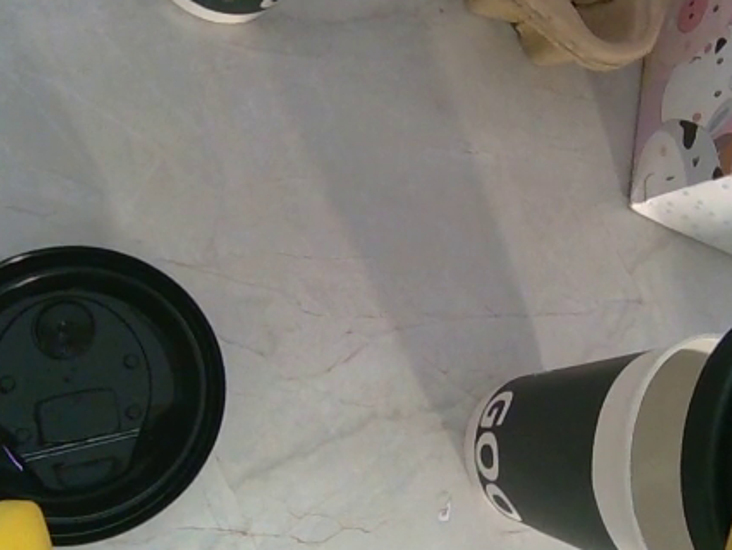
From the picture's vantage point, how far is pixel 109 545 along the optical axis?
0.765 feet

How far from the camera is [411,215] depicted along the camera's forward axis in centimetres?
30.8

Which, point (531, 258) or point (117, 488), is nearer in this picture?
point (117, 488)

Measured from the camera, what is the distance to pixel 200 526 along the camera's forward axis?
24.7 centimetres

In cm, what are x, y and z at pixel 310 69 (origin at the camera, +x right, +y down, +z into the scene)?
(-2.4, -9.0, 29.9)

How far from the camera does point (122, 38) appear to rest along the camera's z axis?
0.266 metres

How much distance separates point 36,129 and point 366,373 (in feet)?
0.516

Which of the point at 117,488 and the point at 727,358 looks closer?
the point at 727,358

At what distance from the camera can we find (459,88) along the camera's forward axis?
33.2cm

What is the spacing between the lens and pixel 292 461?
0.872 feet

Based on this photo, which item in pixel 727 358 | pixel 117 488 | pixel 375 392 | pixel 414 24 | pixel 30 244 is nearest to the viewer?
pixel 727 358

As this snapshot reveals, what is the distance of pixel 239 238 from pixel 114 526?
0.116 m

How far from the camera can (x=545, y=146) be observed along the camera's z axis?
350 mm

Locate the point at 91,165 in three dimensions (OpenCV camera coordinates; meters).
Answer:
(-0.102, -0.040, 0.253)

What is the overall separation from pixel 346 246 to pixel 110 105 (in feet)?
0.354

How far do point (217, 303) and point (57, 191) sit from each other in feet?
0.230

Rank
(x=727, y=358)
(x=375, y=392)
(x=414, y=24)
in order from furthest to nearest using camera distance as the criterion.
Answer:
(x=414, y=24) → (x=375, y=392) → (x=727, y=358)

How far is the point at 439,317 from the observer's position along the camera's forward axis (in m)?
0.305

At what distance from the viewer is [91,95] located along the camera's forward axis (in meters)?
0.257

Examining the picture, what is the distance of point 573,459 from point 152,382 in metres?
0.144

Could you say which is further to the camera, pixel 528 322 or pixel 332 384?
pixel 528 322

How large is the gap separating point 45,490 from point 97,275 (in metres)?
0.069

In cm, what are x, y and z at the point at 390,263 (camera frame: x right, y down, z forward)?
(1.1, -0.5, 29.9)
